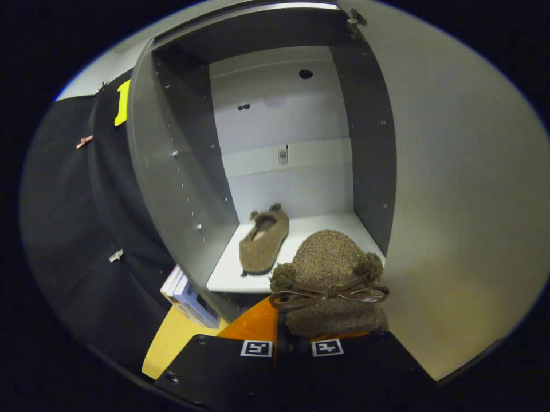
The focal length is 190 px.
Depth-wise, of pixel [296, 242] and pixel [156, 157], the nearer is pixel [156, 157].
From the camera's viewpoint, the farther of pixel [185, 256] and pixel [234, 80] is pixel [234, 80].
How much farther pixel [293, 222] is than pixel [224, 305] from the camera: 14.2 cm.
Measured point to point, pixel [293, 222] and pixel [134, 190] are 75.0 cm apart.
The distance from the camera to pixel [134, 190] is 69.9 cm.
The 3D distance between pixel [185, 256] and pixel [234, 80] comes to 51.4 cm.
